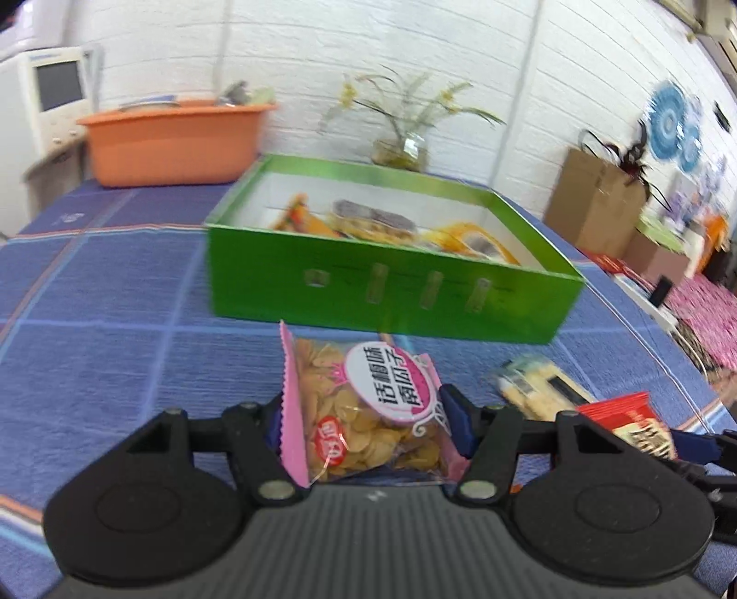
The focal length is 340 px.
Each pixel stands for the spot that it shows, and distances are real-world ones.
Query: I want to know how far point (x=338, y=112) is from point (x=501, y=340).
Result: About 591 mm, straight-line.
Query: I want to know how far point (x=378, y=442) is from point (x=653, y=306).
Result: About 747 mm, straight-line.
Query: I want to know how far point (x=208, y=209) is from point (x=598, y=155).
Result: About 1009 mm, straight-line.
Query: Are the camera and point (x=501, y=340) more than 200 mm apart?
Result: yes
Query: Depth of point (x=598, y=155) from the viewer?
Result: Its depth is about 792 mm.
